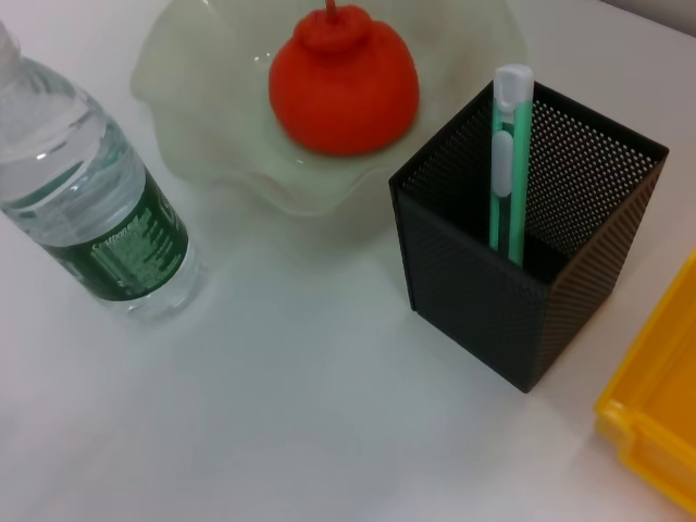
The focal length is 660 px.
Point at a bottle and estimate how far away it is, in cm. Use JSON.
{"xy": [78, 189], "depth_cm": 27.0}
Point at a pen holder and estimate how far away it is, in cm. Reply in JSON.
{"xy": [516, 315], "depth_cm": 25.4}
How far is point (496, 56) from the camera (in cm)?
36.8
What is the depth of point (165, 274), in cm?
33.3
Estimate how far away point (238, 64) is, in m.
0.429
